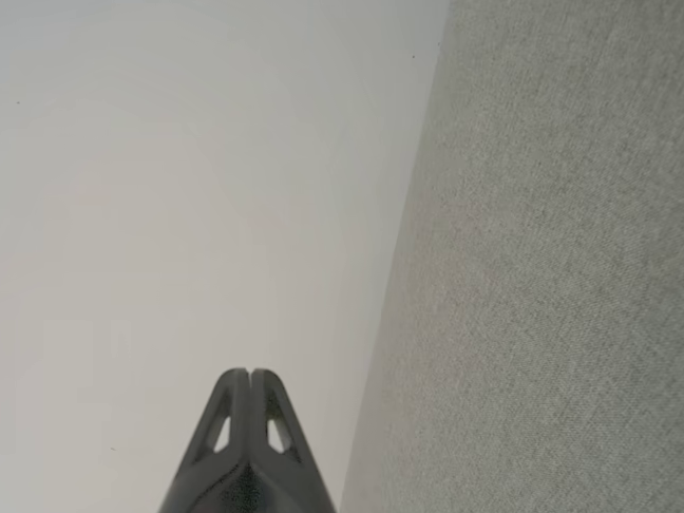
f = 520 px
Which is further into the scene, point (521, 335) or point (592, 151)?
Point (521, 335).

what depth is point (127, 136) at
Approx. 0.513 m.

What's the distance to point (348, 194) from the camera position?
Approx. 0.587 m.

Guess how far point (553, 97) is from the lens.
Approx. 0.222 m.

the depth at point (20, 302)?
Approx. 0.534 m.

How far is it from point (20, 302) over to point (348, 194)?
Approx. 0.389 m.

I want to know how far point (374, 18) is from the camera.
Approx. 0.546 m.

